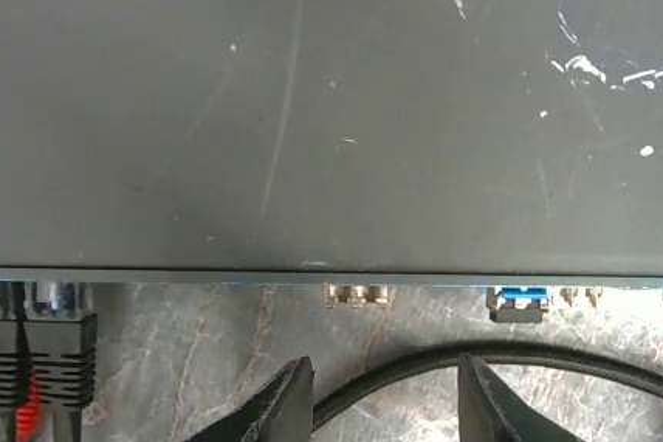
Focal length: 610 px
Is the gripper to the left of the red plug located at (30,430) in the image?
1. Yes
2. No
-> 2
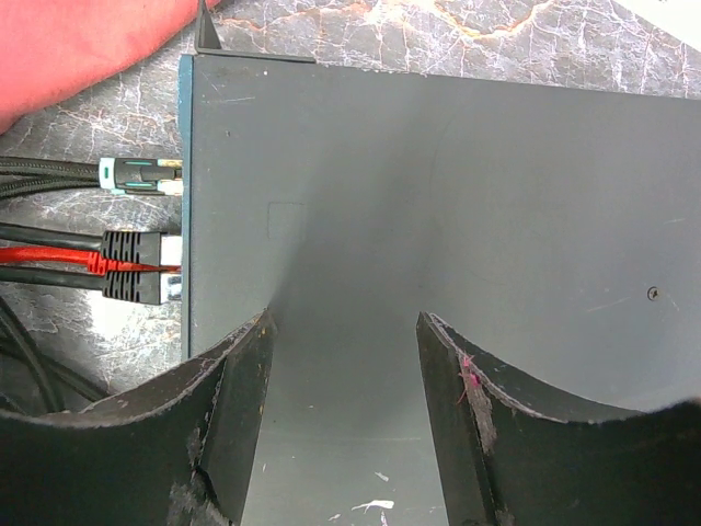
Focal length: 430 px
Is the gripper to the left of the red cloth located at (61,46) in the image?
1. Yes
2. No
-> 2
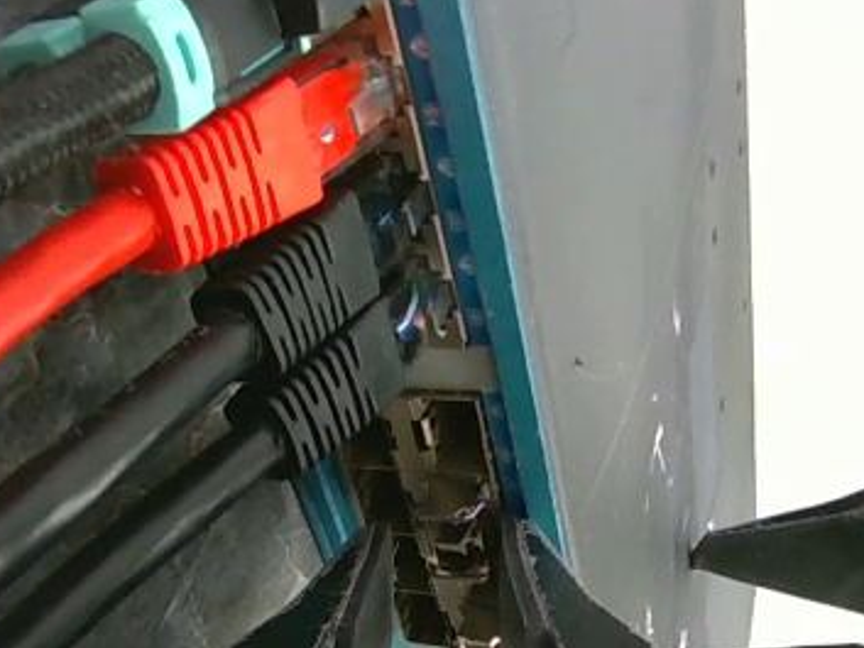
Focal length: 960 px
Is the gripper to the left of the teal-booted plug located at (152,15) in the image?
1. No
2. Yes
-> 1
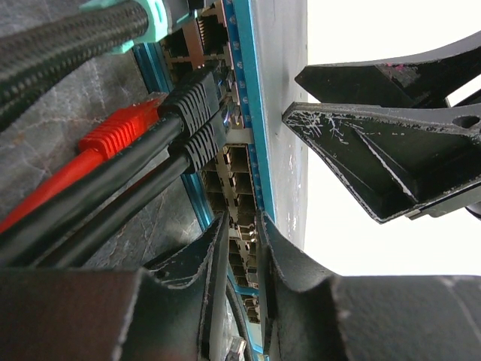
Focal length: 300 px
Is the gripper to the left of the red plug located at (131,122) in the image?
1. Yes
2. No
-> 2
